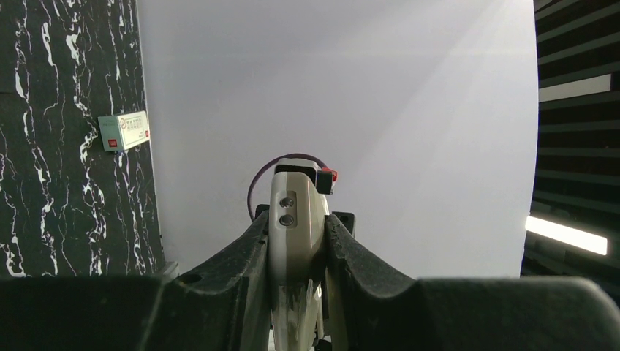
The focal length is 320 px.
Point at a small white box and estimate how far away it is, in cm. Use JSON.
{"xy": [123, 128], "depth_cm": 51.1}
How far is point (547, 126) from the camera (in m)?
2.24
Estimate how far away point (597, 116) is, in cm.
191.8
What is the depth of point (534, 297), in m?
0.03
